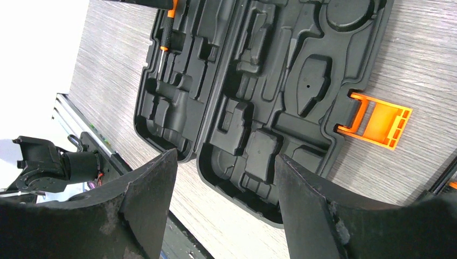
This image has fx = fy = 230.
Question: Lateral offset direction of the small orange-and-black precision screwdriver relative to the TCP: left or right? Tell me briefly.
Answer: I'm going with left.

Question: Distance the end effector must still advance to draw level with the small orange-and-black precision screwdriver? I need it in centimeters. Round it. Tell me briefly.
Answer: Close to 25 cm.

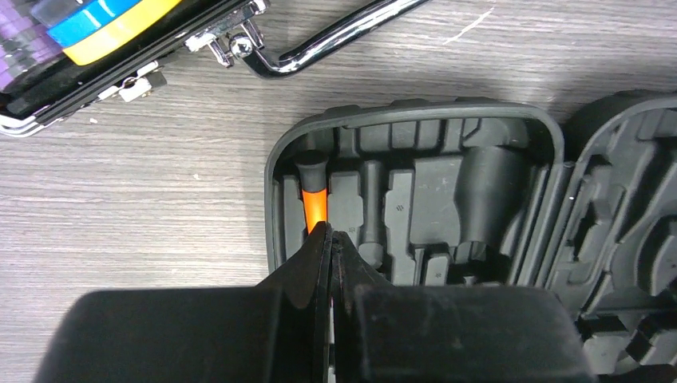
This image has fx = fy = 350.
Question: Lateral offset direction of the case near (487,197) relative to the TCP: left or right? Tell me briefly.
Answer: I'm going with right.

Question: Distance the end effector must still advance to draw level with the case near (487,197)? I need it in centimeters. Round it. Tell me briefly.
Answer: Close to 4 cm.

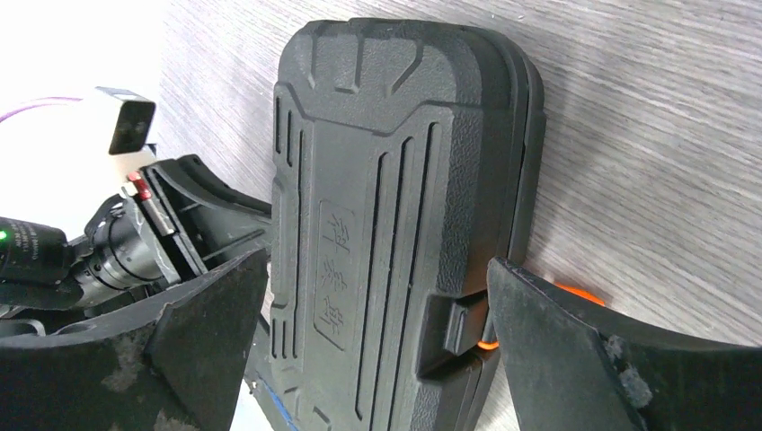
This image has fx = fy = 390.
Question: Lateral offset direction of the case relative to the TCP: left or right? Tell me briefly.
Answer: I'm going with right.

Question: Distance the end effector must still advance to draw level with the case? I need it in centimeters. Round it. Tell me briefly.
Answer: Close to 4 cm.

